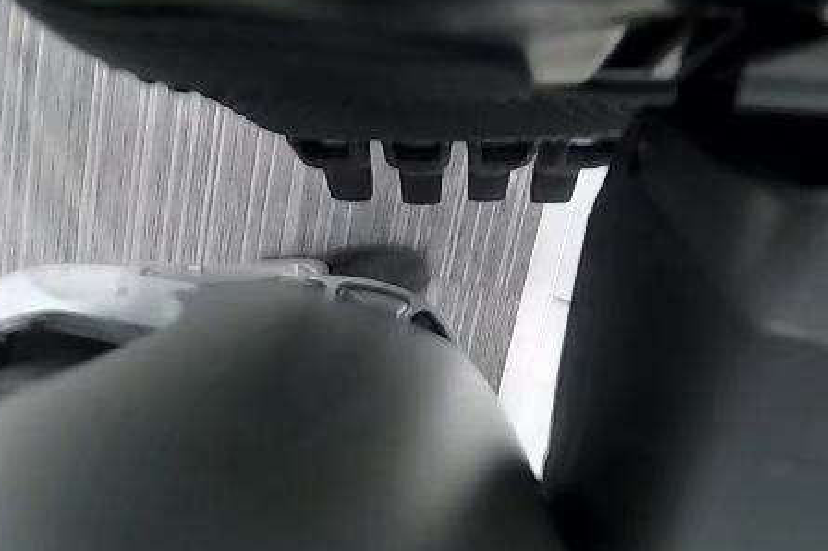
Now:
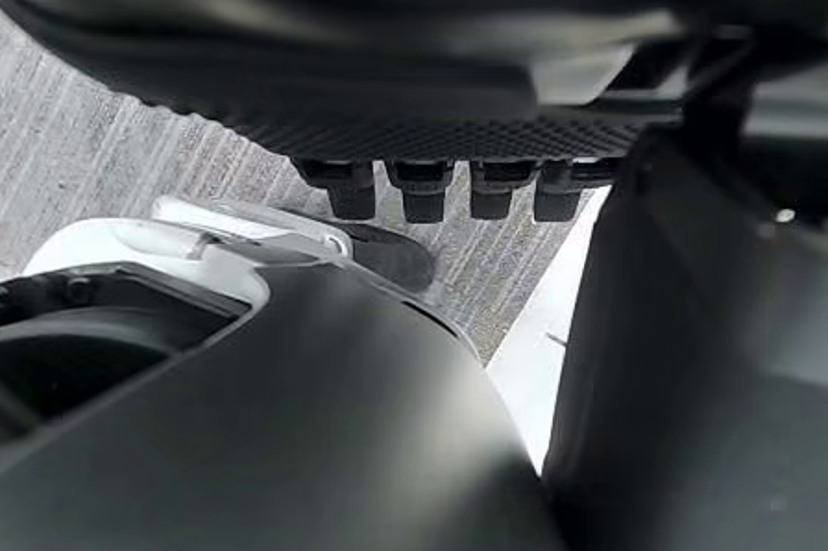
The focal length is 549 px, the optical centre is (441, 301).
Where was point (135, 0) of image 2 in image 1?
on the gripper
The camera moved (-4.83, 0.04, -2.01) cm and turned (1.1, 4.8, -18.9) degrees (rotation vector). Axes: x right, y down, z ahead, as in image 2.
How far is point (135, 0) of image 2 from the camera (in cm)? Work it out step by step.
Same point in image 1: it moves with the camera, so can't triangulate
Estimated depth ≈ 4.8 cm
